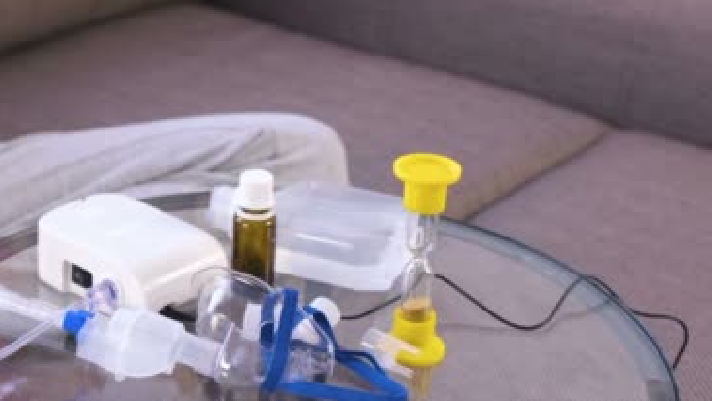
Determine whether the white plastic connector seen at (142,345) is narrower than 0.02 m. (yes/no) No
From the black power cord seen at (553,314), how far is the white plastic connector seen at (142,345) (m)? 0.288 m
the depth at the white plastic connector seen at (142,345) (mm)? 1345 mm
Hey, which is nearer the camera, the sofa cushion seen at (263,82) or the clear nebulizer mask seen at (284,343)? The clear nebulizer mask
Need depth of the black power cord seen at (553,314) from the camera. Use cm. 144.5 cm
